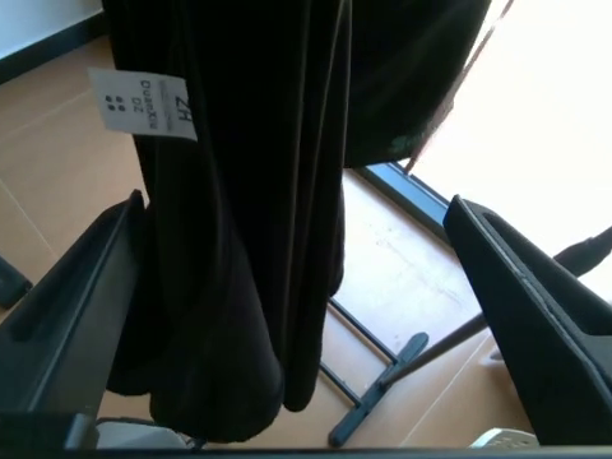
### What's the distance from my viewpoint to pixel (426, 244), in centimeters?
approximately 133.7 centimeters

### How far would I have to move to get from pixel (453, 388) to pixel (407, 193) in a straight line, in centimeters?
approximately 60.6 centimeters

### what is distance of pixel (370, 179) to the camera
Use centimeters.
approximately 141.6 centimeters

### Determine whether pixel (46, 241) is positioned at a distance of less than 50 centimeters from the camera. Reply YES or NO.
NO

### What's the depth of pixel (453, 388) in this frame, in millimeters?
approximately 1157 millimeters

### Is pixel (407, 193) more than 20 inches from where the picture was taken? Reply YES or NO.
YES

